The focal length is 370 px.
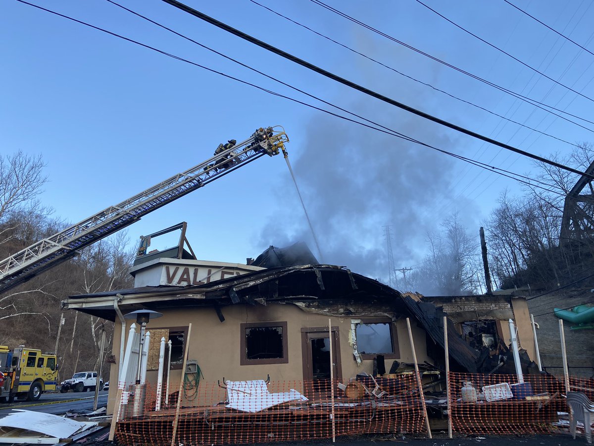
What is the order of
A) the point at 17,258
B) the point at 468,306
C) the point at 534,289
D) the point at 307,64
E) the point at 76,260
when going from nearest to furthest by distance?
the point at 307,64, the point at 468,306, the point at 17,258, the point at 534,289, the point at 76,260

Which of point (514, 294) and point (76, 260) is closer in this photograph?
point (514, 294)

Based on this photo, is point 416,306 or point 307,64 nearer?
point 307,64

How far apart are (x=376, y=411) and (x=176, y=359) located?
551cm

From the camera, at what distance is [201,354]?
32.3 ft

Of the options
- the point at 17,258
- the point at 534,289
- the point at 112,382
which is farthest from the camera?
the point at 534,289

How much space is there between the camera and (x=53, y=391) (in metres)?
26.6

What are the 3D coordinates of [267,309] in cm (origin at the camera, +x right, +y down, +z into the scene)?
(-82, 241, 1029)

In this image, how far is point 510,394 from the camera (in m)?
7.77

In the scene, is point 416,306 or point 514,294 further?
point 514,294

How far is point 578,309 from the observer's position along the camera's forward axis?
2627 centimetres

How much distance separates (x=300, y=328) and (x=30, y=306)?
38.6 m

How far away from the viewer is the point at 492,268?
4556 centimetres

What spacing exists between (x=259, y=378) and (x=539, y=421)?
20.9ft

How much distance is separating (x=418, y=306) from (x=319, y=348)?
122 inches

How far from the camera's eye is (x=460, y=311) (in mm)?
12156

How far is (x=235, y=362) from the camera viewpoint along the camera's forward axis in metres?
9.83

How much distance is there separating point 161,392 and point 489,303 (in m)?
10.3

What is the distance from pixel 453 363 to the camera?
962 cm

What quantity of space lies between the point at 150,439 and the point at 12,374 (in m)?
18.3

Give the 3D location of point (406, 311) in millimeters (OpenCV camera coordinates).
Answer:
(3116, 2511, 10484)

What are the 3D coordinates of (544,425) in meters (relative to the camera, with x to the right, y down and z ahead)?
(5.03, 4.11, 7.51)

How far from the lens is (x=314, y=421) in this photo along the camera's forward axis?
7.32m
